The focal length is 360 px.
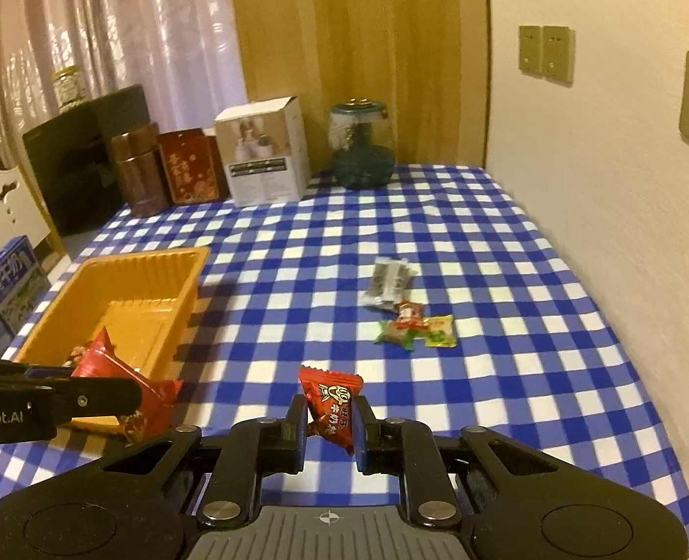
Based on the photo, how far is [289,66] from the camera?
0.65m

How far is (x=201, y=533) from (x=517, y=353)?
1.204 ft

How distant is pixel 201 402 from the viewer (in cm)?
32.8

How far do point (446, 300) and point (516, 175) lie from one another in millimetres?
367

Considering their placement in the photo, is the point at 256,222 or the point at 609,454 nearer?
the point at 609,454

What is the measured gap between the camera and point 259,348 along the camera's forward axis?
0.38 metres

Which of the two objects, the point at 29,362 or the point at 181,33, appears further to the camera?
the point at 181,33

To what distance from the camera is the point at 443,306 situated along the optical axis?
0.42 metres

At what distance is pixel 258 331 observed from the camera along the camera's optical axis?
1.333ft

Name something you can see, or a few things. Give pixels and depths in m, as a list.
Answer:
- small red wrapped candy (332,404): 0.138 m

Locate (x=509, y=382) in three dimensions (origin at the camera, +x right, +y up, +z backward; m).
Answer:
(0.162, -0.096, -0.321)

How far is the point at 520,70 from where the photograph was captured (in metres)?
0.52

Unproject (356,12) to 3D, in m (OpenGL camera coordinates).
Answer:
(0.030, 0.531, -0.581)

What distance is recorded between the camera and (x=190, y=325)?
1.394 feet

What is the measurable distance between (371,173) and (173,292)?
0.41 m

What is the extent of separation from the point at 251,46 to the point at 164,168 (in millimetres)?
310

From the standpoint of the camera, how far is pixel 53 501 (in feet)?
0.14

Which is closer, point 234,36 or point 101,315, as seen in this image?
point 101,315
